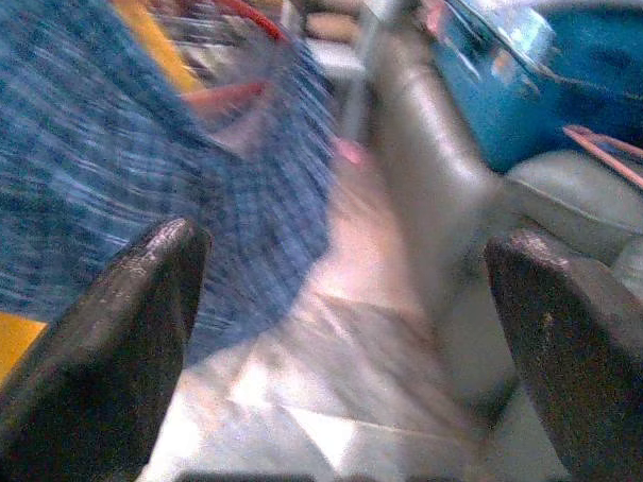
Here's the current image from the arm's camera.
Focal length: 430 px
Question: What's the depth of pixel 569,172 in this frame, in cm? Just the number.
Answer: 59

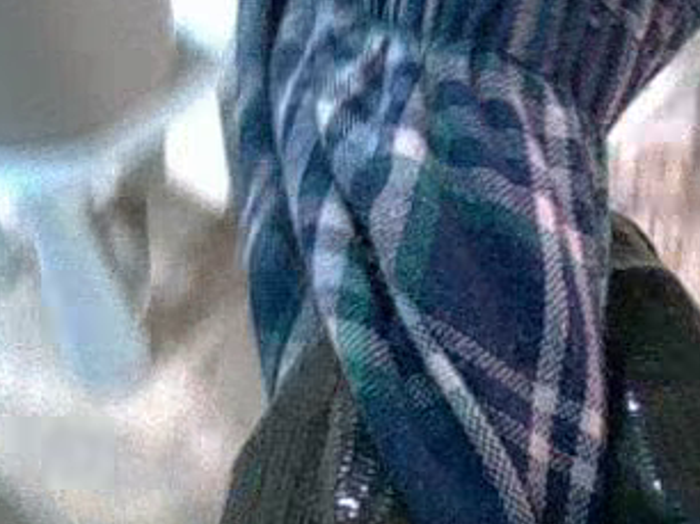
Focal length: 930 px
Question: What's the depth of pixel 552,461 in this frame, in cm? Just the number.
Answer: 6

